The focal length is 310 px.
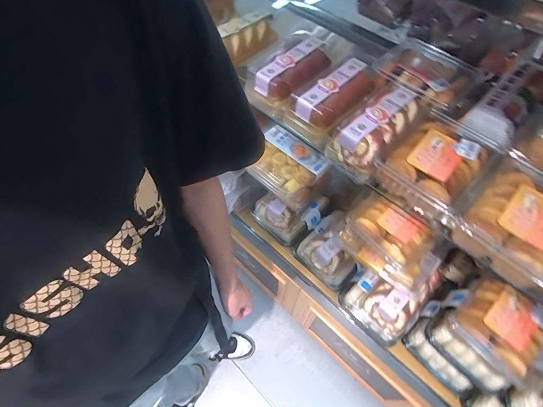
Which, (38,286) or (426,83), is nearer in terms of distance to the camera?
(38,286)

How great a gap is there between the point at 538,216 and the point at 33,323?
628 mm

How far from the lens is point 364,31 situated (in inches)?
33.09

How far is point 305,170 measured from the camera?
66.2 centimetres

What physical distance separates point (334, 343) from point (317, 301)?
0.795 ft

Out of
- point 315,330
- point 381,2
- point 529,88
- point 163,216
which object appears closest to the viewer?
point 163,216

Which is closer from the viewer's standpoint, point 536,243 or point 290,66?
point 536,243

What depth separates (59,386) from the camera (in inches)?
10.37

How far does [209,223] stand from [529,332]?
57.0 cm

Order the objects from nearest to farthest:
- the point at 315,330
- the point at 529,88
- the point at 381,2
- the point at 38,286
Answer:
the point at 38,286
the point at 529,88
the point at 381,2
the point at 315,330

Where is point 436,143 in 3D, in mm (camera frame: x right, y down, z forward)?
(283, -102, 526)

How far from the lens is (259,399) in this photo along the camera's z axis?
3.659ft

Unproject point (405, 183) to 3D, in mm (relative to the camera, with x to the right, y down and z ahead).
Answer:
(214, -31, 490)

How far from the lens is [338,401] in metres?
1.087

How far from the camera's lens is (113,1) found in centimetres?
17.1

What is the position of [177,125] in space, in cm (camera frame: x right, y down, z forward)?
(-8.0, -6.6, 26.0)

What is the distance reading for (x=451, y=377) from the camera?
2.142ft

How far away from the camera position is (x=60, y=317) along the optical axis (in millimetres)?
232

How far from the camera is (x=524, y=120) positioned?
0.600 metres

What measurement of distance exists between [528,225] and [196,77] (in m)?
0.508

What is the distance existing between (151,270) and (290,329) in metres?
1.067

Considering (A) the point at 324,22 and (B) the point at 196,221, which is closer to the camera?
(B) the point at 196,221

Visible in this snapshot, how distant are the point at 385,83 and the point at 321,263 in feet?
1.355
